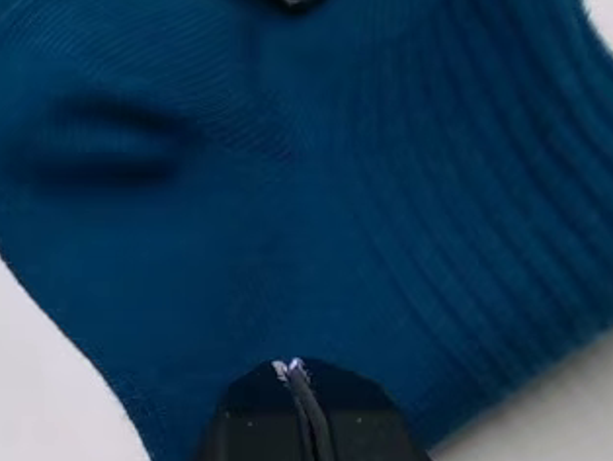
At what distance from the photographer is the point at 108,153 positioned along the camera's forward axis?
116mm

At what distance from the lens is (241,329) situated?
0.11 meters

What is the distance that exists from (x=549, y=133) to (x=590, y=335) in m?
0.03

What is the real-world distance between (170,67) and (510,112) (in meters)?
0.05

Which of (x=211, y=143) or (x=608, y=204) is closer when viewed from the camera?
(x=608, y=204)

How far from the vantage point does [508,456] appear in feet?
0.33

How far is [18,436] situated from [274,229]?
50 mm

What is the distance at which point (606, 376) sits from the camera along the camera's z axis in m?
0.10

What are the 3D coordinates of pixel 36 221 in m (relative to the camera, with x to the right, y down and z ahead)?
(-0.041, -0.001, 0.113)

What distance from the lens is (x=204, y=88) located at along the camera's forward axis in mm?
124

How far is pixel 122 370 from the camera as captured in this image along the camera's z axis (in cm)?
10.5

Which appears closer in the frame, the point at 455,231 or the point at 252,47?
the point at 455,231

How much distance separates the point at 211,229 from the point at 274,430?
4.8cm

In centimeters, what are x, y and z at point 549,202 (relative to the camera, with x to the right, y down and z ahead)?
(3.1, -0.3, 10.4)

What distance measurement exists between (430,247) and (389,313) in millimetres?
11

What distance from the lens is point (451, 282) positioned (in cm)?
10.4

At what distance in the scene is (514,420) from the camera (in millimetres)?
102

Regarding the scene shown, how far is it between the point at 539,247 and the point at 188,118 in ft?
0.18

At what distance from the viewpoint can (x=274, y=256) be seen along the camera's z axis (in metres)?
0.11

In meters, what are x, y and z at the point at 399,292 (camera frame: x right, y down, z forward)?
(0.012, 0.009, 0.106)
